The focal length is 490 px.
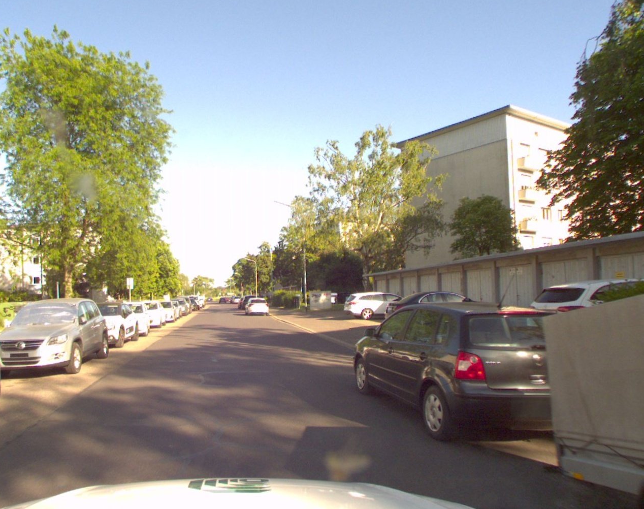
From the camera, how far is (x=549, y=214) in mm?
50660

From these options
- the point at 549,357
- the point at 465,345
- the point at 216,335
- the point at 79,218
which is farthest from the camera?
the point at 79,218

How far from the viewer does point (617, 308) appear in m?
3.35

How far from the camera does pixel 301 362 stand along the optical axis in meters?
11.0

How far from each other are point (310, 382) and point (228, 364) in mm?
2772

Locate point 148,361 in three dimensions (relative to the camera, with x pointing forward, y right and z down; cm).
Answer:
(1119, -423, 253)

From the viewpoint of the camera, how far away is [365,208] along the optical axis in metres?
38.9

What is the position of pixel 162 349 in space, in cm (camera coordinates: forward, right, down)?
(1398, -481, 279)

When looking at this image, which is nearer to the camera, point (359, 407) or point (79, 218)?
point (359, 407)

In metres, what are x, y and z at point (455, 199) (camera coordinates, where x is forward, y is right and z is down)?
(49.23, 11.55, -4.87)

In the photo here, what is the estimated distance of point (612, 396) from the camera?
3.36 metres

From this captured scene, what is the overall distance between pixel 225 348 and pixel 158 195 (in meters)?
26.8

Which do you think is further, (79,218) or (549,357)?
(79,218)

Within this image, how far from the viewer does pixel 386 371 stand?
272 inches

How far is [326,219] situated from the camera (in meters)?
43.0

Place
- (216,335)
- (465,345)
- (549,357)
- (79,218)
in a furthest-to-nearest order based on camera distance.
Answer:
(79,218)
(216,335)
(465,345)
(549,357)

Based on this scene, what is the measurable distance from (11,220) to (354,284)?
39725mm

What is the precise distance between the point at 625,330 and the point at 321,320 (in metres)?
25.3

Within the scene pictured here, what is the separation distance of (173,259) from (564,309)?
69.9 m

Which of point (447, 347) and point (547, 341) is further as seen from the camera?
point (447, 347)

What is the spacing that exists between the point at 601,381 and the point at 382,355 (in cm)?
364

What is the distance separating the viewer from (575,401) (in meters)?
3.68

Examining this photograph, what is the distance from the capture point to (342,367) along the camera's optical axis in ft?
34.2
